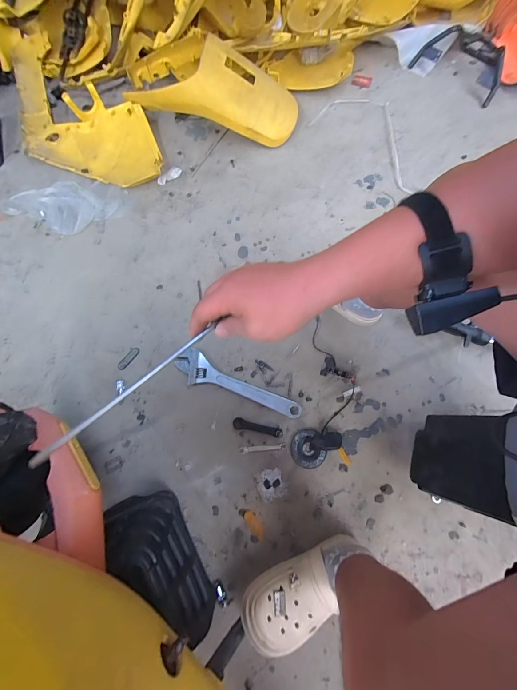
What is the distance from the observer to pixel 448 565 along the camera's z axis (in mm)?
647

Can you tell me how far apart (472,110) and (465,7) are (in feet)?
1.67

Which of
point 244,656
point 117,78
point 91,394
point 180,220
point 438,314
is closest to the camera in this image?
point 438,314

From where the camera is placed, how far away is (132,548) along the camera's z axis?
54.7 cm

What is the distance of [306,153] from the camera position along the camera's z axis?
0.91 metres

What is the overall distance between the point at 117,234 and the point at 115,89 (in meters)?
0.66

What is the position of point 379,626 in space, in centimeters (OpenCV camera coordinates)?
(11.8, 26.6, 29.5)

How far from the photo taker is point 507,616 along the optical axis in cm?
25.4

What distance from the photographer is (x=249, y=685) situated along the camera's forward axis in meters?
0.64

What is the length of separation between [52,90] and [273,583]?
1.70 metres

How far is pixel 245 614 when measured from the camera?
584 mm

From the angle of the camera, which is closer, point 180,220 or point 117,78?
point 180,220

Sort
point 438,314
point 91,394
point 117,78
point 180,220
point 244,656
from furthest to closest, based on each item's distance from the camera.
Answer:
point 117,78
point 180,220
point 91,394
point 244,656
point 438,314

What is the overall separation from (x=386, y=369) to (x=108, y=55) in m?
1.46

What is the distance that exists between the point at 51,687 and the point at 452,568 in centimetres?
72.6

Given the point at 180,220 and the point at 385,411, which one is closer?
the point at 385,411

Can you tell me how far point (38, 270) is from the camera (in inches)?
35.44

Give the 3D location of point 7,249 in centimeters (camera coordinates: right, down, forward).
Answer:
(-79.5, -31.5, 92.1)

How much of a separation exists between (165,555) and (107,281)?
0.72 metres

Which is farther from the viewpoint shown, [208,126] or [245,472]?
[208,126]

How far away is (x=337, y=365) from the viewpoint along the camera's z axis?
2.479 feet

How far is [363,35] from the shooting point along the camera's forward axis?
92.0 cm

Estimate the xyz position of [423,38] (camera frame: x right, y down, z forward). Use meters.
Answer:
(0.600, -1.119, 0.907)
